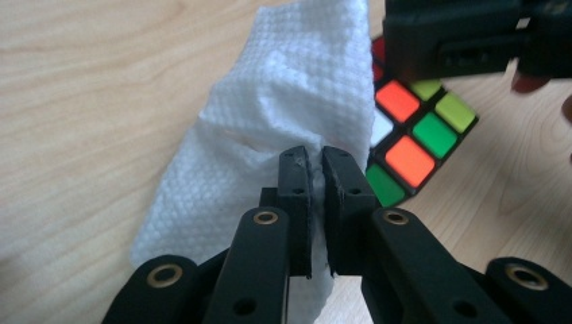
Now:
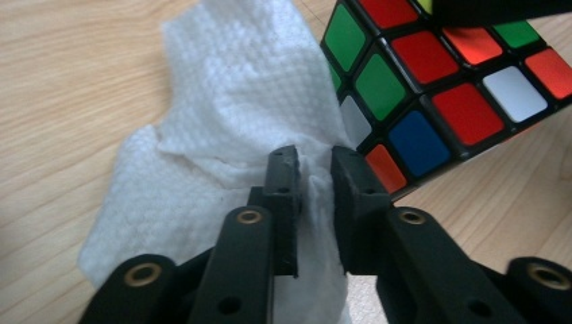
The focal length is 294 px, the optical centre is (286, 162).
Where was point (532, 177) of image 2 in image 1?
[477, 213]
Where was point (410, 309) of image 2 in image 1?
on the gripper
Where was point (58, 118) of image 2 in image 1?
[73, 172]
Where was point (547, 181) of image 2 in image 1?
[489, 216]
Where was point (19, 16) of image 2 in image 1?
[38, 82]
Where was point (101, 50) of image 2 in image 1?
[110, 110]
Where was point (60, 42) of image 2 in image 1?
[73, 103]
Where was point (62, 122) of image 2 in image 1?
[77, 176]
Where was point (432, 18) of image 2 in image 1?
moved
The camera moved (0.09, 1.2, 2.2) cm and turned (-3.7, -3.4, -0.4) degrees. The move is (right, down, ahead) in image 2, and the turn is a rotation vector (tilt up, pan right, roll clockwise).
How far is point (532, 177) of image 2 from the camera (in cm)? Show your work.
Match in image 1: (477, 213)
Lens distortion: small
Corrected for the turn = (477, 213) rotated by (3.7, 3.4, 0.4) degrees = (501, 197)
Disparity in x = 501 − 532 = -31 px
Pixels from centre = 501 − 286 = 215 px
Depth = (focal length × move right − pixels from centre × move ahead) ÷ disparity = (294 × 0.09 − 215 × 2.2) ÷ (-31) = (26.46 − 473) ÷ (-31) = -446.54 ÷ (-31) = 14.4 cm
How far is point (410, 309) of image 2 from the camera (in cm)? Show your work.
Match in image 1: it moves with the camera, so can't triangulate
Depth ≈ 5.3 cm
